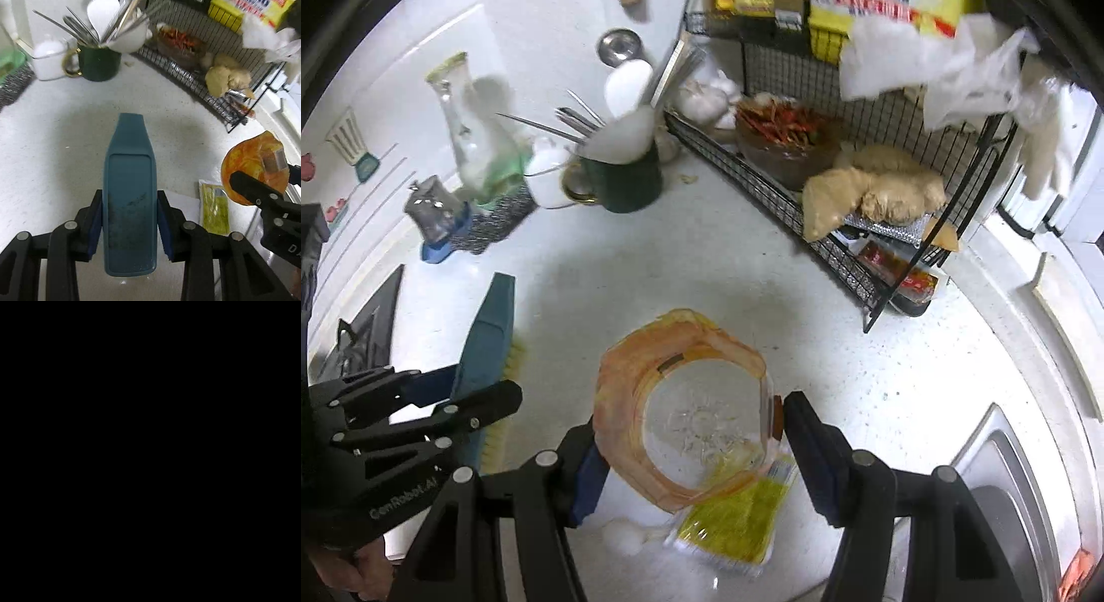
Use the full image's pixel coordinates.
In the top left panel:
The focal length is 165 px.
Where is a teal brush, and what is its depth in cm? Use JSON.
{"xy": [130, 186], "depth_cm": 9.9}
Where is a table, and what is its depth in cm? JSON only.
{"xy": [19, 159], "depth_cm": 21.4}
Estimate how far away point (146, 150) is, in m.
0.105
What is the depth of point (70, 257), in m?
0.057
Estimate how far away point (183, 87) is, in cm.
32.6
